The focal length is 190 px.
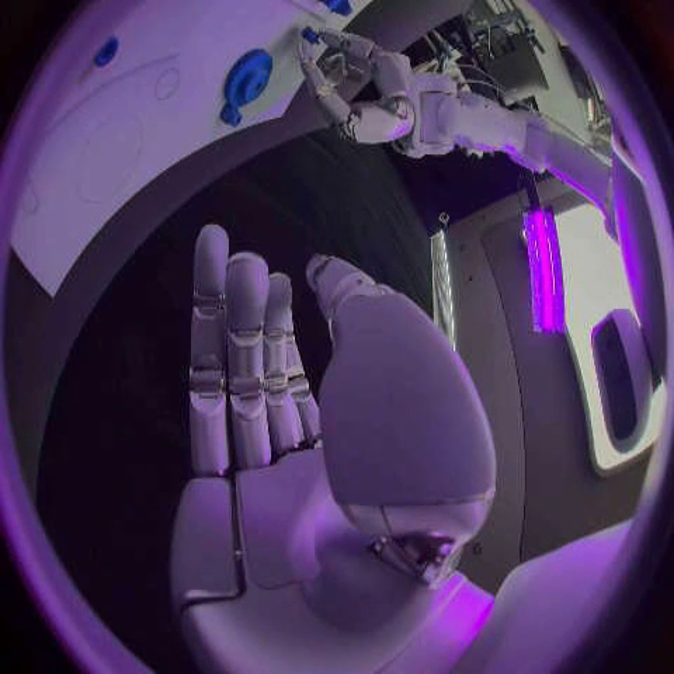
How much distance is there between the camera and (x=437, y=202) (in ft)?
8.225

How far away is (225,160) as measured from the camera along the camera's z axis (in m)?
0.230

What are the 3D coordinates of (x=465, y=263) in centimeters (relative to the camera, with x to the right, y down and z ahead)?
(183.9, -81.3, 215.5)

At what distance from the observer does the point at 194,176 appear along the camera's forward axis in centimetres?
18.9

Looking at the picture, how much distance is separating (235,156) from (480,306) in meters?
2.416

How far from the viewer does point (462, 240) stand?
2323 millimetres

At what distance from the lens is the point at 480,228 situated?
6.902ft

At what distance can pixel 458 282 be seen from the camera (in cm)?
214.5

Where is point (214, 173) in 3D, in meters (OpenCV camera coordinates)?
(-0.192, -0.213, 0.229)

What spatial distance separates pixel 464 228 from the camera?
237.5 centimetres

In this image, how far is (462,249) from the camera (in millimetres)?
2277

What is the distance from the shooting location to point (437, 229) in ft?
9.248

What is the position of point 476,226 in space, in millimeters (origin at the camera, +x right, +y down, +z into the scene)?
(2181, -1330, 2176)
